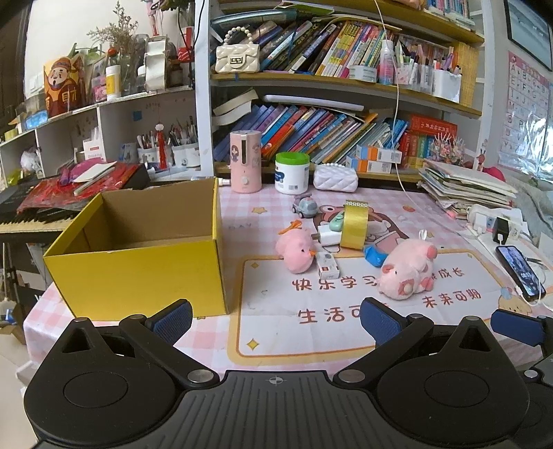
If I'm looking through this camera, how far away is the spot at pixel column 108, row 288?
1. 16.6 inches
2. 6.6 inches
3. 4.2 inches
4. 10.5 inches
4.
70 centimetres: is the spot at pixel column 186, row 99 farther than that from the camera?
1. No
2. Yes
2.
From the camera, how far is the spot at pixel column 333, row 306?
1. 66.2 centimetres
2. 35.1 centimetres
2.
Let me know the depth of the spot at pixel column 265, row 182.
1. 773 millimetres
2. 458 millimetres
1.
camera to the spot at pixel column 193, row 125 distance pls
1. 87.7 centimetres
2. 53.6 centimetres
1.
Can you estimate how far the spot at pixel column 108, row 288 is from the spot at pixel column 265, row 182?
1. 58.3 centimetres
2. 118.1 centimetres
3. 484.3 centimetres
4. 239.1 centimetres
1.
